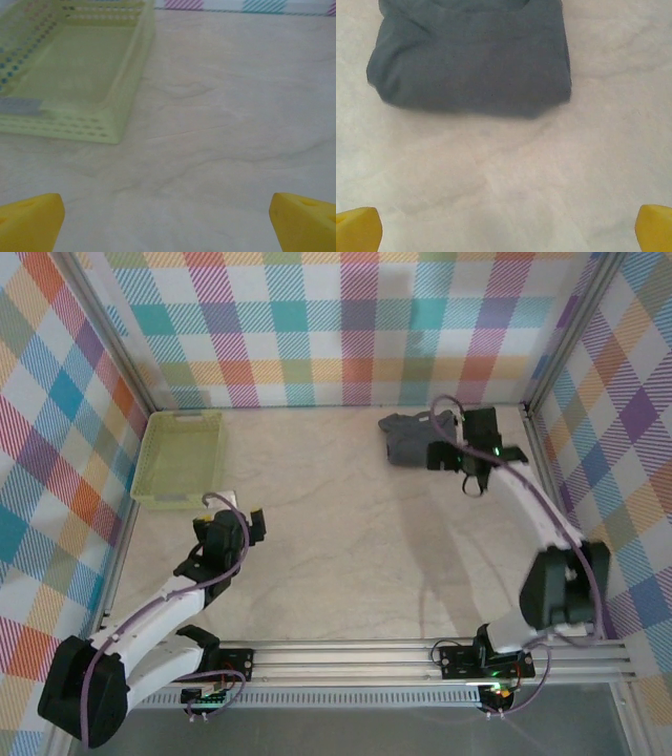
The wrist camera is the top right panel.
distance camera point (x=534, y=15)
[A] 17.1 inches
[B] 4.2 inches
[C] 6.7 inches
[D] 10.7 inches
D
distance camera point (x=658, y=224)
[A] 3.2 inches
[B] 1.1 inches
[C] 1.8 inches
A
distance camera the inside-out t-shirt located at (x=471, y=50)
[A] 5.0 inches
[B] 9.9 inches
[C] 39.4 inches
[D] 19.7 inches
B
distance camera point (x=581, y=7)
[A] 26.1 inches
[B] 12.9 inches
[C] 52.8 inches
B
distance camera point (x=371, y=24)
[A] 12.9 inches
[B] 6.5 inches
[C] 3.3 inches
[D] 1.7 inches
A
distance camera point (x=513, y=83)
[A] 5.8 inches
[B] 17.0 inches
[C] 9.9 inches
C
